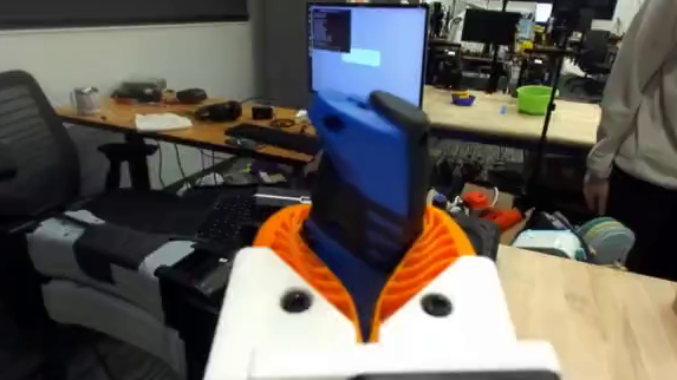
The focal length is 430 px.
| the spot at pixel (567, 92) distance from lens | 20.2 feet |
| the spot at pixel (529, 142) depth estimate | 6.3 feet |
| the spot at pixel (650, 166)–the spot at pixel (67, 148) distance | 6.8 feet |
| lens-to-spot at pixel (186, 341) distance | 1.3 feet |
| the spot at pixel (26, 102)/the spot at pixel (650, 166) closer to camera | the spot at pixel (650, 166) |
